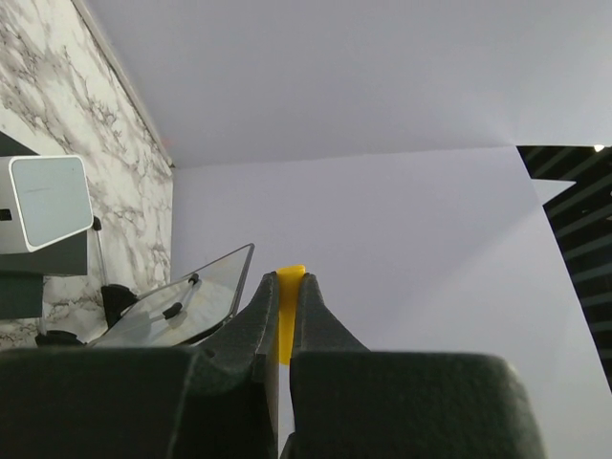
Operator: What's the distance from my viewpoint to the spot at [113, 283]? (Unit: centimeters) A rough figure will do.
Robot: 56
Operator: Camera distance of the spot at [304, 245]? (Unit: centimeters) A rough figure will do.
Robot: 91
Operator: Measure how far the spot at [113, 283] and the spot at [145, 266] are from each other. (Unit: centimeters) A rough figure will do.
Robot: 14
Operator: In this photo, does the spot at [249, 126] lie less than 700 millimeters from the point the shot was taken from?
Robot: nope
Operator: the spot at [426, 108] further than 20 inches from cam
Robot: yep
